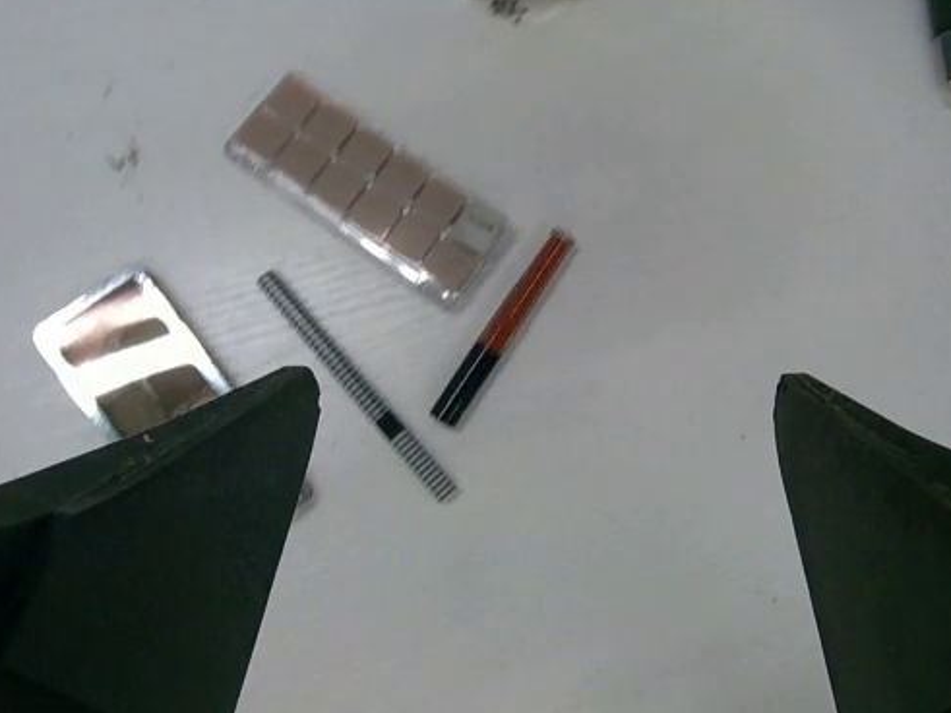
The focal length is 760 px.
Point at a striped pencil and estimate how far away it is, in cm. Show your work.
Pixel: (355, 384)
Opposite edges: (264, 274), (452, 498)
Size in pixels = √((452 − 264)² + (498 − 274)²) = 292 px
Physical size ≈ 13.1 cm
Distance from the camera = focal length × physical size / size in pixels = 760 × 13.1 / 292 = 34.1 cm
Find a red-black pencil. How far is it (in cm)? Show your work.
Pixel: (504, 326)
Opposite edges: (442, 420), (565, 235)
Size in pixels = √((565 − 442)² + (420 − 235)²) = 222 px
Physical size ≈ 10.1 cm
Distance from the camera = focal length × physical size / size in pixels = 760 × 10.1 / 222 = 34.6 cm
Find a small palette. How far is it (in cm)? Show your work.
Pixel: (128, 347)
Opposite edges: (72, 398), (185, 323)
Size in pixels = √((185 − 72)² + (398 − 323)²) = 136 px
Physical size ≈ 5.5 cm
Distance from the camera = focal length × physical size / size in pixels = 760 × 5.5 / 136 = 30.7 cm
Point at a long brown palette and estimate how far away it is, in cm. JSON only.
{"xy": [368, 188], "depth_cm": 34.8}
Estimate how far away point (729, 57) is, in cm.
39.7
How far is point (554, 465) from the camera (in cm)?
34.0
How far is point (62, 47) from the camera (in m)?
0.36
